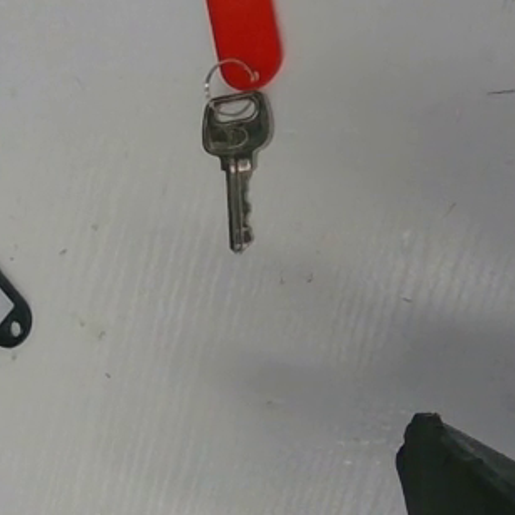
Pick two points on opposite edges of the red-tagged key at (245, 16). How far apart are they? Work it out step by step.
True size ≈ 2.1 cm
Opposite edges: (212, 23), (273, 11)
Size in the image = sqrt((273 - 212)^2 + (23 - 11)^2) = 62 px
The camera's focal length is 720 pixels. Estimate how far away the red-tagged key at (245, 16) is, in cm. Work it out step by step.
Distance = focal length * true size / size in the image = 720 * 2.1 / 62 = 24.4 cm
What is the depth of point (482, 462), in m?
0.113
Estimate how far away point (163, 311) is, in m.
0.259
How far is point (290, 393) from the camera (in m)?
0.240
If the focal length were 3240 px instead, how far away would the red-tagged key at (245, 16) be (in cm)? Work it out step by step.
Distance = focal length * true size / size in the image = 3240 * 2.1 / 62 = 109.7 cm
